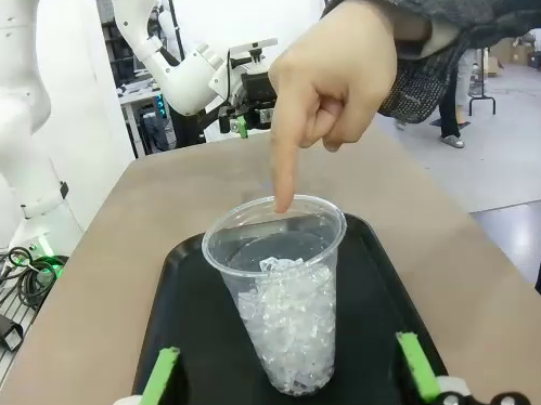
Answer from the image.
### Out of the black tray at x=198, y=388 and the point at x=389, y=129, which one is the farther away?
The farther one is the point at x=389, y=129.

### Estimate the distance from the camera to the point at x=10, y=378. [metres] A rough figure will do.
Somewhere near 0.33m.

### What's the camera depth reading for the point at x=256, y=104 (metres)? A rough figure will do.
About 0.57m from the camera.

